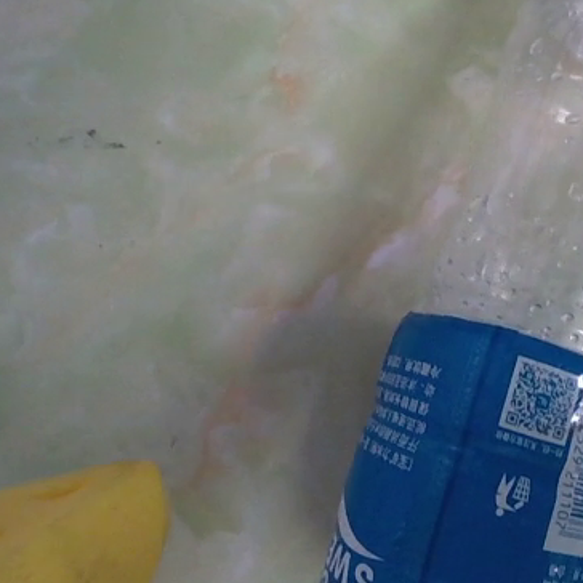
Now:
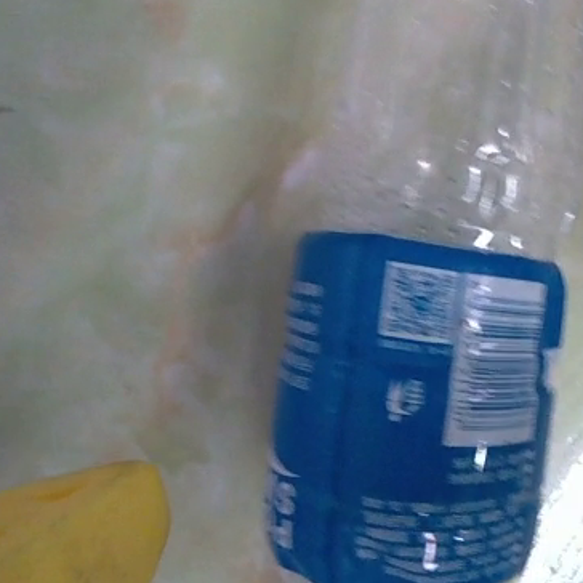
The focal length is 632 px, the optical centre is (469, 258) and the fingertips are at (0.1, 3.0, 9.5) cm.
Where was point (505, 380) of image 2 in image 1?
out of view
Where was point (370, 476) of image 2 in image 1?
[465, 570]
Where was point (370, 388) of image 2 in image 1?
[480, 478]
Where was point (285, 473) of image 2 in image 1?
[365, 553]
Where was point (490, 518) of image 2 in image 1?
out of view
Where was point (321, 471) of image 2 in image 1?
[410, 557]
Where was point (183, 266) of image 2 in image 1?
[256, 326]
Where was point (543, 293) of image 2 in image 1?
out of view
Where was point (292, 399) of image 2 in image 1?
[380, 477]
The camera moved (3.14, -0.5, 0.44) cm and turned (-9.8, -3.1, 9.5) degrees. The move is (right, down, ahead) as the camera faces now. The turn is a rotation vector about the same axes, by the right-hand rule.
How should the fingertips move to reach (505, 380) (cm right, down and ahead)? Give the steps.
In image 1: out of view, so can't triangulate
Depth ≈ 12.2 cm
Right of the camera = (x − centre x) × depth ÷ focal length = (505 − 469) × 12.2 ÷ 632 = 0.7 cm
Down from the camera = (y − centre y) × depth ÷ focal length = (380 − 258) × 12.2 ÷ 632 = 2.4 cm
Offset = (right, down, depth) − fingertips = (0.7, 2.4, 12.2) − (0.1, 3.0, 9.5) = (0.6, -0.6, 2.7) cm
Between the fingers? no
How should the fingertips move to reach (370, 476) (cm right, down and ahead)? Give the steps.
In image 1: (465, 570)
Lens distortion: small
Corrected for the turn = (465, 570) rotated by (9.8, 3.1, -9.5) degrees = (538, 440)
Disparity in x = 538 − 370 = 168 px
Pixels from centre = 538 − 469 = 69 px
Depth = (focal length × move right − pixels from centre × move ahead) ÷ disparity = (632 × 3.14 − 69 × 0.44) ÷ 168 = (1984.48 − 30.36) ÷ 168 = 1954.12 ÷ 168 = 11.6 cm
Right of the camera = (x − centre x) × depth ÷ focal length = (370 − 469) × 11.6 ÷ 632 = -1.8 cm
Down from the camera = (y − centre y) × depth ÷ focal length = (476 − 258) × 11.6 ÷ 632 = 4.0 cm
Offset = (right, down, depth) − fingertips = (-1.8, 4.0, 11.6) − (0.1, 3.0, 9.5) = (-1.9, 1.0, 2.1) cm
Between the fingers? no
